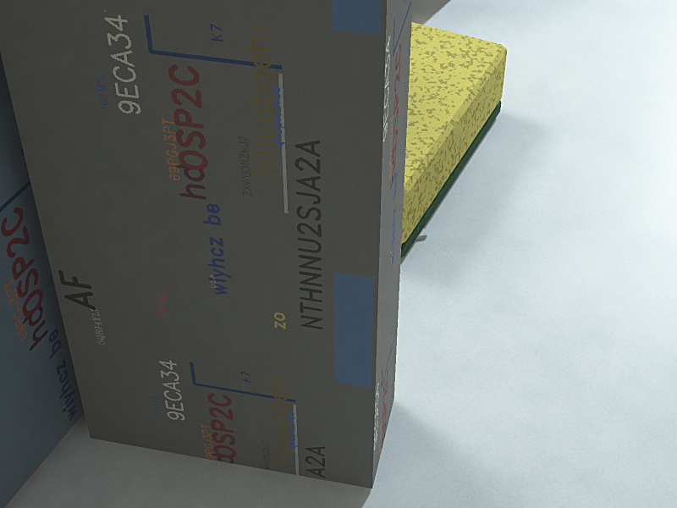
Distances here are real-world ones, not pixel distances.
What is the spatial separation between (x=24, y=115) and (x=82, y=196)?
2.6 cm

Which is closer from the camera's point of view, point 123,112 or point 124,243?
point 123,112

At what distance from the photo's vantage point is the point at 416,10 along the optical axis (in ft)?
1.841

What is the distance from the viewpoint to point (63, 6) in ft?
0.840

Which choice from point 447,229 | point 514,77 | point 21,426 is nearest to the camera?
point 21,426

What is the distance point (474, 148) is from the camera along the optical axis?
47.2 centimetres

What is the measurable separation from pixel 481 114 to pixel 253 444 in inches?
7.26

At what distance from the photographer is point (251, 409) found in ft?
1.106

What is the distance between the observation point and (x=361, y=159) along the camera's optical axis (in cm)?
26.6

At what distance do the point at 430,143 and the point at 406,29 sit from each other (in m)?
0.151

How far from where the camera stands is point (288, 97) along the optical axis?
0.850 feet

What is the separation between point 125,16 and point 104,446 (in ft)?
0.524

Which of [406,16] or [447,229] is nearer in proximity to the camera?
[406,16]

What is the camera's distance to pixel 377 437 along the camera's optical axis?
34.4cm

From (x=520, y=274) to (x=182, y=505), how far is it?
0.153m

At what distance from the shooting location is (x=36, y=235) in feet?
1.039

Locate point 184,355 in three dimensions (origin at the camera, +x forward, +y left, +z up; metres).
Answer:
(0.327, 0.044, -0.029)

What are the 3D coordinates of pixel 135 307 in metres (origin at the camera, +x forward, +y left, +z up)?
(0.318, 0.056, -0.015)

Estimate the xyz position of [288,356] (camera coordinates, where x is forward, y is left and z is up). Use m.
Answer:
(0.318, 0.014, -0.029)

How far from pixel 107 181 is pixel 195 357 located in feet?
0.209

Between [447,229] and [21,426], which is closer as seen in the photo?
[21,426]

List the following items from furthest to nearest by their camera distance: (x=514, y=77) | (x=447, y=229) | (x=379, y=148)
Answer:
1. (x=514, y=77)
2. (x=447, y=229)
3. (x=379, y=148)

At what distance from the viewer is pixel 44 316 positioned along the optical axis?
1.090 ft
